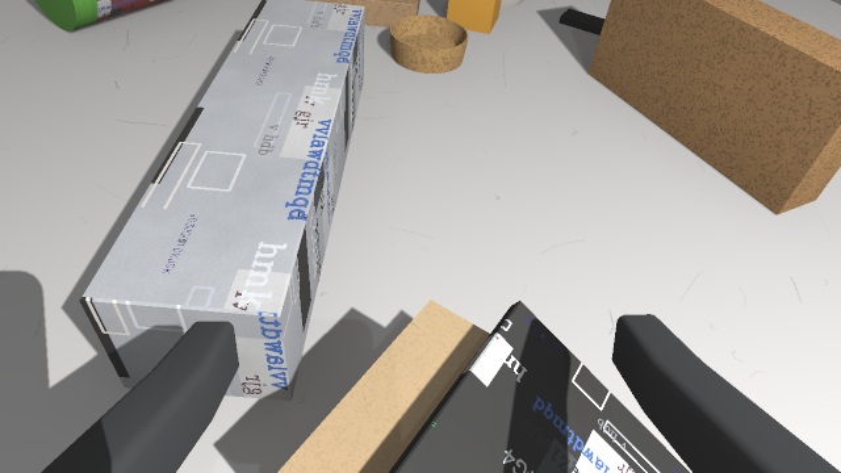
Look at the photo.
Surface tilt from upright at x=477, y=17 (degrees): 0
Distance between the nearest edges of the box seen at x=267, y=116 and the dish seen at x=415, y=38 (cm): 3.4
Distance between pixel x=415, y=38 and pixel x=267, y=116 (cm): 20.2
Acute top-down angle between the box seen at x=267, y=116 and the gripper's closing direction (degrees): 86
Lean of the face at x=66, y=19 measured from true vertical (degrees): 0
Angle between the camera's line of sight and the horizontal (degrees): 44
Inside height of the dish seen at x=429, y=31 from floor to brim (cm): 1.4
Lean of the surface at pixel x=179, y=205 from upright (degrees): 90
